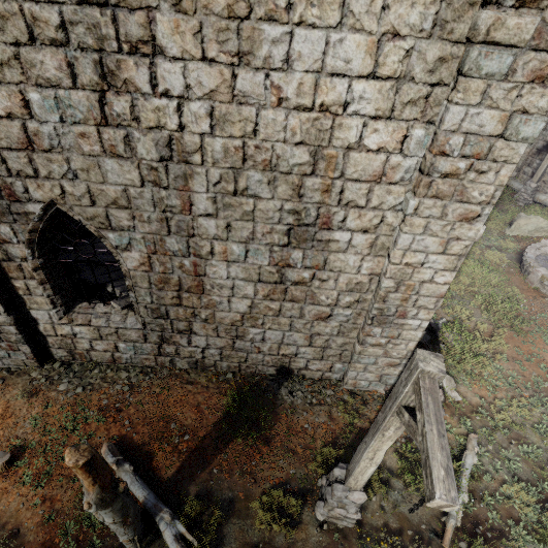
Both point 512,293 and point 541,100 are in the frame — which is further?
point 512,293

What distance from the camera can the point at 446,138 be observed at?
4.87 m

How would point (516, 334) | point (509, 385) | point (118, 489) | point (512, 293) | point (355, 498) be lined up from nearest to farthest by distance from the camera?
point (118, 489)
point (355, 498)
point (509, 385)
point (516, 334)
point (512, 293)

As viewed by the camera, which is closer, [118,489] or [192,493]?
[118,489]

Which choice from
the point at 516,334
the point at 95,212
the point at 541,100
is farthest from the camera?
the point at 516,334

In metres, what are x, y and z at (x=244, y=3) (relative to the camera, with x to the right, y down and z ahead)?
(-0.37, -3.31, 4.28)

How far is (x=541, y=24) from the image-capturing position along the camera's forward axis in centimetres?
404

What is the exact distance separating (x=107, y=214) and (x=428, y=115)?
221 inches

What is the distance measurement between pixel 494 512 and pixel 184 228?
8.49 m

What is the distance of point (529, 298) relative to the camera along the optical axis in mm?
12100

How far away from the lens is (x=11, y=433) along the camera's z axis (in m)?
7.30

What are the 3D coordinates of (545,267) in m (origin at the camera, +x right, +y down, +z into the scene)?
(10.57, -0.20, 13.01)

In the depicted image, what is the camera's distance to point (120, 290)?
8517 millimetres

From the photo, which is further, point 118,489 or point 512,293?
point 512,293

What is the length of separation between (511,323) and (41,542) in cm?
1361

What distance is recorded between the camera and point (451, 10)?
423cm

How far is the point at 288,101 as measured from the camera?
4931 millimetres

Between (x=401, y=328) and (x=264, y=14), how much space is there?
6.05 meters

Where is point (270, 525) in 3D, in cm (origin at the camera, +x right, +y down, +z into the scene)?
(-6, 496, 619)

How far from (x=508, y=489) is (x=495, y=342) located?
4.23m

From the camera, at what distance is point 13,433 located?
7.33 m

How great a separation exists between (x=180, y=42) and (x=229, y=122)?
1.12 metres

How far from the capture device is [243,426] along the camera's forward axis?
7.33 m
